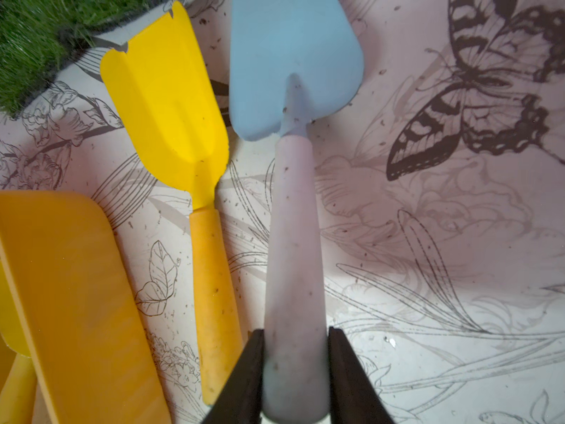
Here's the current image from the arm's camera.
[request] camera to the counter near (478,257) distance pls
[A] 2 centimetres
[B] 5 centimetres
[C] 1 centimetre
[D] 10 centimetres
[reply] [D] 10 centimetres
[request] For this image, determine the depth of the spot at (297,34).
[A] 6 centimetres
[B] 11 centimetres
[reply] [B] 11 centimetres
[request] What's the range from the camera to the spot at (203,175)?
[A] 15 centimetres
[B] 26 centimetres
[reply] [A] 15 centimetres
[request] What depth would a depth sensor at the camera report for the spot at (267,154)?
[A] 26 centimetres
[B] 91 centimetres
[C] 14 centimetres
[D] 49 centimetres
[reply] [C] 14 centimetres
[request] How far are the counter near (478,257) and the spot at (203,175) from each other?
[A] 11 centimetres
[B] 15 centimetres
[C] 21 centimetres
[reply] [B] 15 centimetres
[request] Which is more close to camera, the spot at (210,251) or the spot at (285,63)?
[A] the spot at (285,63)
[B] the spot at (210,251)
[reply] [A] the spot at (285,63)
